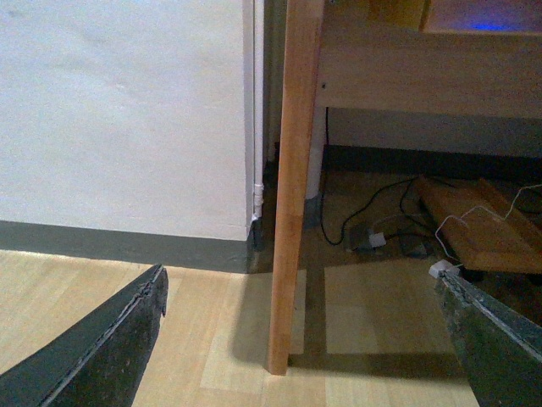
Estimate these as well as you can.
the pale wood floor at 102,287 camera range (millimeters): 879
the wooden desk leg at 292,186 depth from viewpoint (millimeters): 459
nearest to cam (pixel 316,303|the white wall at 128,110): white wall at 128,110
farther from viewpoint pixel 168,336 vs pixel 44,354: pixel 168,336
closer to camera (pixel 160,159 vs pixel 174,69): pixel 174,69
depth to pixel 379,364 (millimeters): 719
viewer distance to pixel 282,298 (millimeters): 574
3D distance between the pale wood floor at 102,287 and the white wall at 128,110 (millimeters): 466
